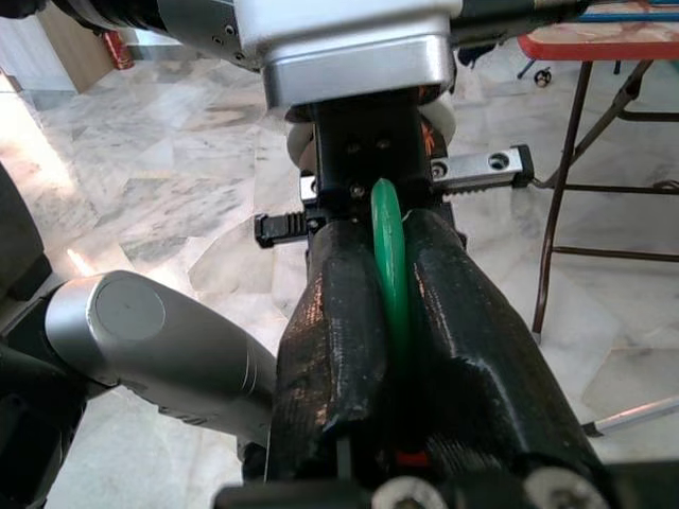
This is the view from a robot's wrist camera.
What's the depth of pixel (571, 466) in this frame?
6 cm.
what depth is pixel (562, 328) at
100 cm.
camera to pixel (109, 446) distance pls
92 cm.
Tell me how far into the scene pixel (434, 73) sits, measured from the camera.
8 cm.
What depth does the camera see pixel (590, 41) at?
52 cm.
